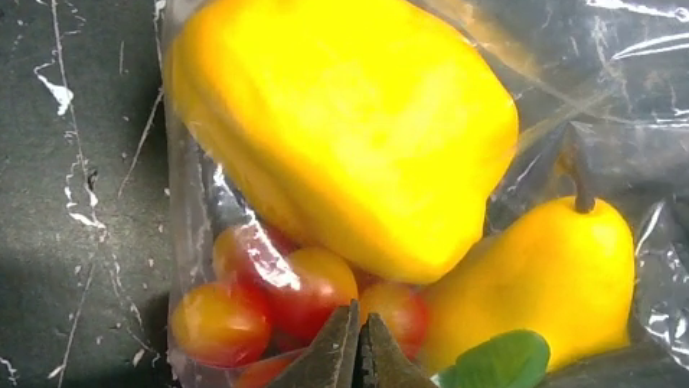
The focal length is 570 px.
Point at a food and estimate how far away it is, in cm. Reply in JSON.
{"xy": [363, 127], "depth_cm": 12.9}
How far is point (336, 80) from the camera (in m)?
0.128
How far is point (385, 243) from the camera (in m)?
0.133
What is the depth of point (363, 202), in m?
0.129
